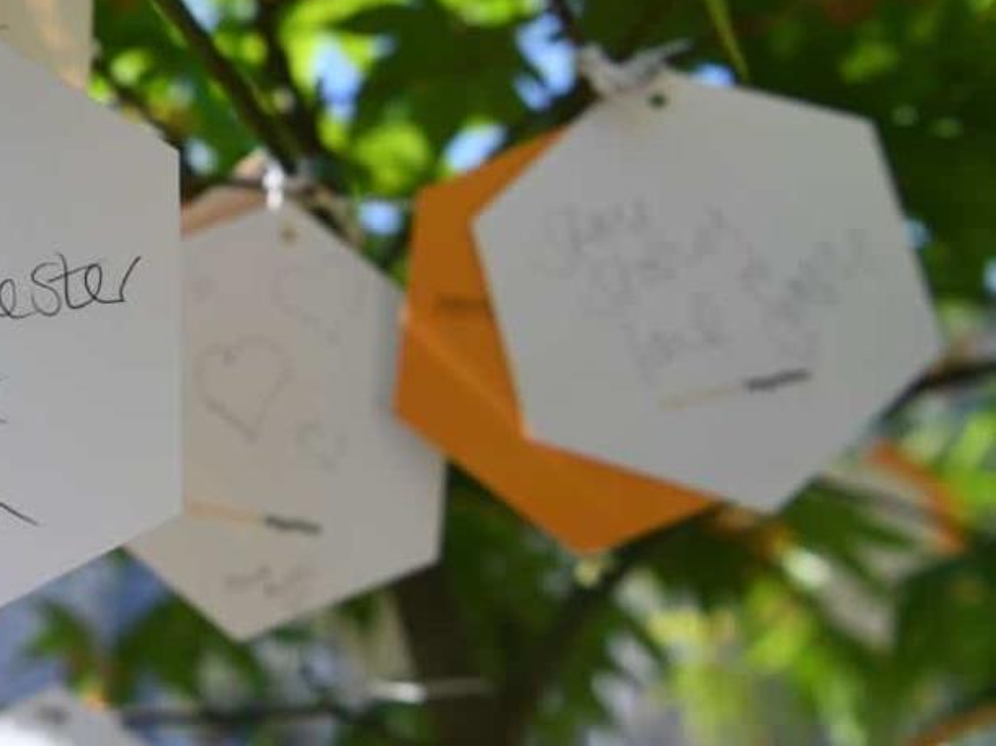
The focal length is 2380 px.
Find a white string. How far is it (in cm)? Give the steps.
Pixel: (626, 69)
Edge pixels: (580, 75), (691, 48)
Size in the image = √((691 − 580)² + (75 − 48)²) = 114 px
Actual size ≈ 2.3 cm
Depth = focal length × actual size ÷ size in the image = 2380 × 2.3 ÷ 114 = 48.0 cm
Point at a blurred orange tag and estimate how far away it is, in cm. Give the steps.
Pixel: (484, 382)
Edge pixels: (418, 196), (591, 549)
Size in the image = √((591 − 418)² + (549 − 196)²) = 393 px
Actual size ≈ 8.1 cm
Depth = focal length × actual size ÷ size in the image = 2380 × 8.1 ÷ 393 = 49.1 cm
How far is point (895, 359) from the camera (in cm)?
48.7
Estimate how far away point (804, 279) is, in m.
0.485
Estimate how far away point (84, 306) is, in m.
0.365
